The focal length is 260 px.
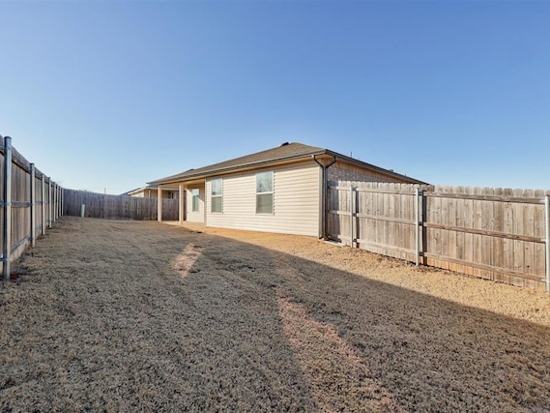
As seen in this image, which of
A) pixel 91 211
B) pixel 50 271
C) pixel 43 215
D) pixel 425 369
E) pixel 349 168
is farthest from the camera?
pixel 91 211

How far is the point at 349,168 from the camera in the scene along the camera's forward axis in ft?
31.1

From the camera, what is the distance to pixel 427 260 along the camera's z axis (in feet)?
18.5

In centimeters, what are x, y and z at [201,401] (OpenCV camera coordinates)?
(-46, 124, 167)

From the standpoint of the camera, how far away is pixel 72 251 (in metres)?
5.42

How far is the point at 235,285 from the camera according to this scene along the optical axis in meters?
4.05

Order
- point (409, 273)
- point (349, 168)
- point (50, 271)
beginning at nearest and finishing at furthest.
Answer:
point (50, 271), point (409, 273), point (349, 168)

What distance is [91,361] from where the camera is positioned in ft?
6.59

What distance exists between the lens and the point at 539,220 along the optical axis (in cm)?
420

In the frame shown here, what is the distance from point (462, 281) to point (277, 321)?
386cm

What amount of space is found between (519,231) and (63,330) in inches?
259

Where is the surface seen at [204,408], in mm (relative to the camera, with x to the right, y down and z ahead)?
(-430, 1244, 1609)

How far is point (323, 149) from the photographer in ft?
26.8

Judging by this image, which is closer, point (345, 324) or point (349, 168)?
point (345, 324)

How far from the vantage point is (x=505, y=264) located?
458 cm

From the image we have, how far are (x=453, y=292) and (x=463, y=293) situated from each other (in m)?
0.14

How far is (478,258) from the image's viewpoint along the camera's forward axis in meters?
4.90

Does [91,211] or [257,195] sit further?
[91,211]

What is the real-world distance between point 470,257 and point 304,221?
4.72 m

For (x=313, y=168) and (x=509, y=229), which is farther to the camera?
(x=313, y=168)

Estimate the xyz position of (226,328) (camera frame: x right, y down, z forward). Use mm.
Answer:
(-492, 1258, 2694)

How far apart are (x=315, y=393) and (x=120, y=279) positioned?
11.2 ft

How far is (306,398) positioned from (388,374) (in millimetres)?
760
